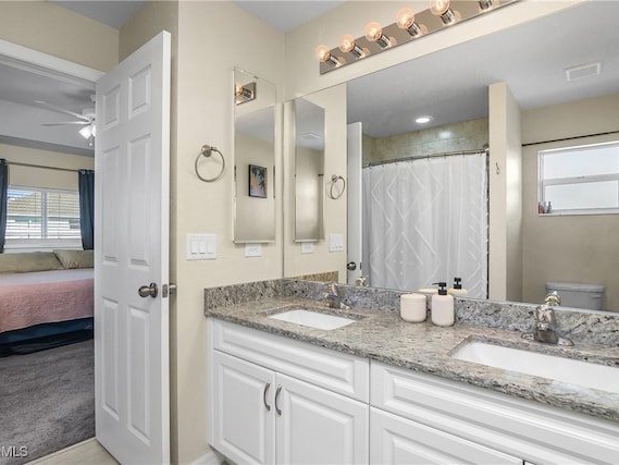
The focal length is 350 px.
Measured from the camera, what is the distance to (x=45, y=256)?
471cm

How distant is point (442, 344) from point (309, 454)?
67 cm

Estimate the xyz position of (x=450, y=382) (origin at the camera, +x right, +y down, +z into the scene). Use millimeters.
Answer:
(405, 430, 1011)

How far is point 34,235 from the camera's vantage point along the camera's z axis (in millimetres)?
5113

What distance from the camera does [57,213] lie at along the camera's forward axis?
5.34 meters

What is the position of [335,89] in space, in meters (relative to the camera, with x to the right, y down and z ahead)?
(0.14, -0.79, 1.94)

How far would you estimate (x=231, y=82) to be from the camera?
1.88 m

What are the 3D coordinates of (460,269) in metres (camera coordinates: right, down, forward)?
(0.68, 0.17, 1.59)

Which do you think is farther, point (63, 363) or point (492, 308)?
point (63, 363)

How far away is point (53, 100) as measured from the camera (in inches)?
153

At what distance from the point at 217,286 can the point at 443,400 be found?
3.91 feet

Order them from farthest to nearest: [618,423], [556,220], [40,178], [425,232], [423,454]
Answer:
[40,178]
[425,232]
[556,220]
[423,454]
[618,423]

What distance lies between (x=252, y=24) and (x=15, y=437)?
2812 millimetres

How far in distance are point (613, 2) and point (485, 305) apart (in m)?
1.14

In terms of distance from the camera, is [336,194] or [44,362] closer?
[336,194]

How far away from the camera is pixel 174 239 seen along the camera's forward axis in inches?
64.5

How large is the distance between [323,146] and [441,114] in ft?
2.23

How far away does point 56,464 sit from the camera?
182 cm

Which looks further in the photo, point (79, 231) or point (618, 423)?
point (79, 231)

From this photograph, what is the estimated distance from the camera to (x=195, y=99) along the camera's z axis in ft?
5.61

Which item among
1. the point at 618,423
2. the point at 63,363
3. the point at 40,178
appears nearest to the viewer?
the point at 618,423

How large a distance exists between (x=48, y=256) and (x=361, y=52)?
16.5 ft

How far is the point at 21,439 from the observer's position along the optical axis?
2.02 meters
